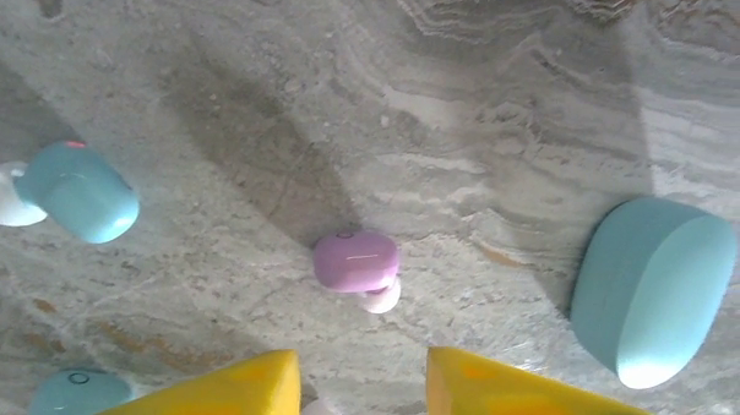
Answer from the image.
Report x, y, z in cm for the pink-lilac earbud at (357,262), relative to the camera, with axes x right, y down, z forward.
(0.1, 1.8, 12.1)
